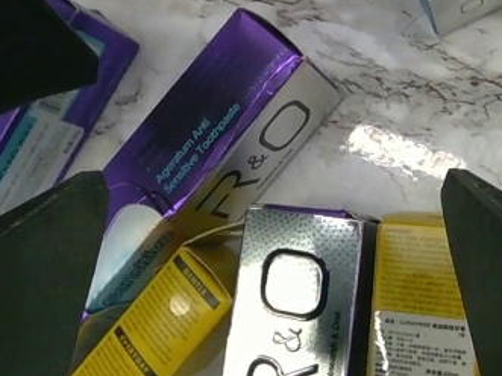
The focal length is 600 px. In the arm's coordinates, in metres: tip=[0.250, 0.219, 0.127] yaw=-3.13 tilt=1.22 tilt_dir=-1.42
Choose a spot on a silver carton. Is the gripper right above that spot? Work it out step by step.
Silver carton: at (288, 354)
Spot straight below the gripper: (347, 222)
Error right in the picture: about -0.024 m
Error up in the picture: about -0.045 m
Picture right, in the arm's axes = (cos(yaw), sin(yaw)) = (cos(-3.13), sin(-3.13)) = (-1.000, -0.012)
Picture up, in the arm's axes = (-sin(yaw), cos(yaw)) = (0.012, -1.000)
Move = error right * picture right + error up * picture up = -0.024 * (-1.000, -0.012) + (-0.045) * (0.012, -1.000) = (0.023, 0.045) m
Goal = tip + move = (0.250, 0.219) + (0.023, 0.045) = (0.273, 0.264) m
Length of the move = sqrt(0.023^2 + 0.045^2) = 0.051 m
Lined up (within 0.02 m)? 0.051 >= 0.02, so no
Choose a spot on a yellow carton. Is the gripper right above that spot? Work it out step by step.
Yellow carton: at (413, 347)
Spot straight below the gripper: (347, 222)
Error right in the picture: about 0.019 m
Error up in the picture: about -0.042 m
Picture right, in the arm's axes = (cos(yaw), sin(yaw)) = (cos(-3.13), sin(-3.13)) = (-1.000, -0.012)
Picture up, in the arm's axes = (-sin(yaw), cos(yaw)) = (0.012, -1.000)
Move = error right * picture right + error up * picture up = 0.019 * (-1.000, -0.012) + (-0.042) * (0.012, -1.000) = (-0.020, 0.042) m
Goal = tip + move = (0.250, 0.219) + (-0.020, 0.042) = (0.230, 0.261) m
Length of the move = sqrt((-0.020)^2 + 0.042^2) = 0.047 m
Lined up (within 0.02 m)? 0.047 >= 0.02, so no
